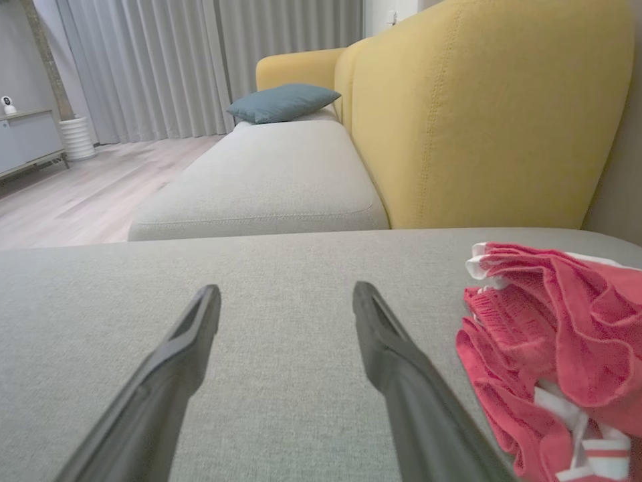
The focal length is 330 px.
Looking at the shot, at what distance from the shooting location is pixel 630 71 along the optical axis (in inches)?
19.87

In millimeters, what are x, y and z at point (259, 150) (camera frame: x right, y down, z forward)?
(-192, -278, 1023)

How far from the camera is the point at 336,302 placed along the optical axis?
31.4cm

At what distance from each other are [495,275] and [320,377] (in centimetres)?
14.0

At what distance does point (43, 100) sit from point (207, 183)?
3.302 m

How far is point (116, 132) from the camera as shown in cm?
366.5

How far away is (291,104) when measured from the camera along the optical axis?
166.2 centimetres

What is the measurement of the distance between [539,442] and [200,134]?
403.9 centimetres

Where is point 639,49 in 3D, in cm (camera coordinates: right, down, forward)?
(44.7, -26.8, 50.3)

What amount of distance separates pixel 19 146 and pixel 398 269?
306.0 cm

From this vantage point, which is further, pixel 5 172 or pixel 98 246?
pixel 5 172

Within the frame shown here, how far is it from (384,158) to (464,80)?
0.895 ft

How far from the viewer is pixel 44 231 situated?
147.4cm

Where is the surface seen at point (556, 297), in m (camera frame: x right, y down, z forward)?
(0.117, 0.029, 0.174)

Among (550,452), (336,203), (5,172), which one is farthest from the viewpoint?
(5,172)

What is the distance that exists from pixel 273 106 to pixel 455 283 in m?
1.516

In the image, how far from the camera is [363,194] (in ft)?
2.350

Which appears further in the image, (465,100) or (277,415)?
(465,100)

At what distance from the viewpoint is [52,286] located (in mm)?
365

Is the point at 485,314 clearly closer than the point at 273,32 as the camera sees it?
Yes

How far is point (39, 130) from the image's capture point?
240.4 cm

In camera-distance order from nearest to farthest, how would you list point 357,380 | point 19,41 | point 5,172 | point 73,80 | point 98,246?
point 357,380, point 98,246, point 5,172, point 19,41, point 73,80

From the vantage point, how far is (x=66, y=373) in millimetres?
243
